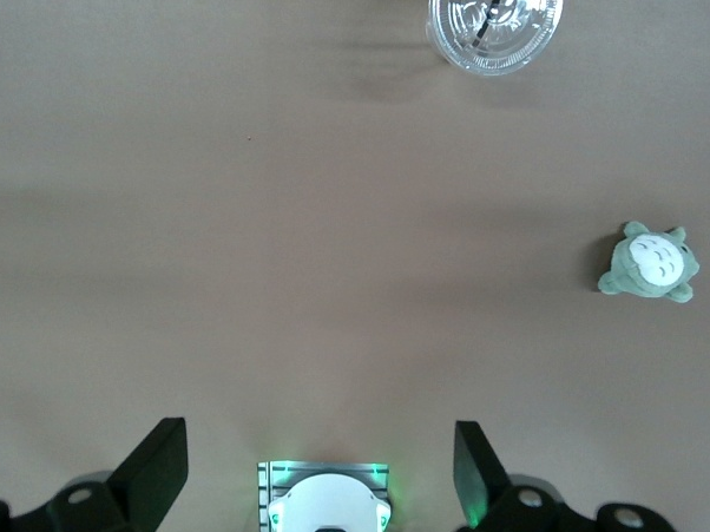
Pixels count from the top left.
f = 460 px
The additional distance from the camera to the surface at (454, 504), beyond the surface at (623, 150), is 199 mm.
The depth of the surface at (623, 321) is 605 mm.
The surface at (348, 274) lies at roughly 570 mm from the camera.
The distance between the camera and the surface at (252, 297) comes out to 578 mm.
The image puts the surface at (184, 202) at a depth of 531 mm.
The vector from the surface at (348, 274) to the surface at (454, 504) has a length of 432 mm.
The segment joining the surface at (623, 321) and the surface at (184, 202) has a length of 582 mm.
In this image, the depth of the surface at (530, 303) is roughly 592 mm.
